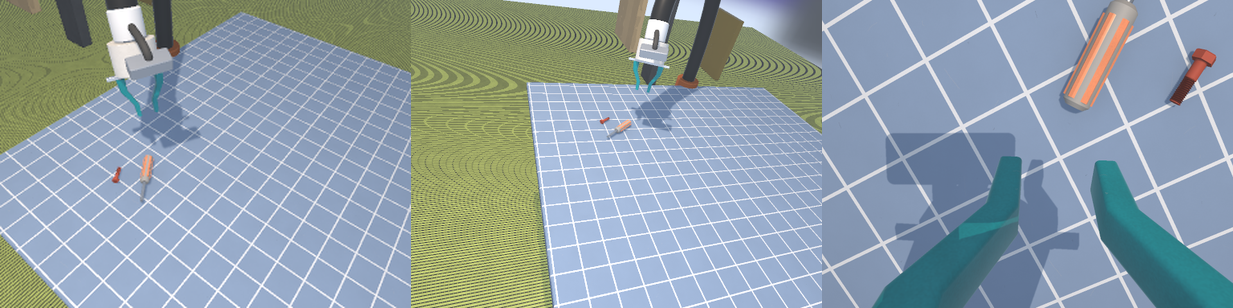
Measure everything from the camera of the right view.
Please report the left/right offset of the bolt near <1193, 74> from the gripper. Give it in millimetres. Right by 90 mm
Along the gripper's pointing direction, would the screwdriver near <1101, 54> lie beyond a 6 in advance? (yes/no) No
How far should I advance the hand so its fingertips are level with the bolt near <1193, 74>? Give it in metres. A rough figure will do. 0.11 m
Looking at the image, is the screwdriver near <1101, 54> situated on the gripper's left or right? Right
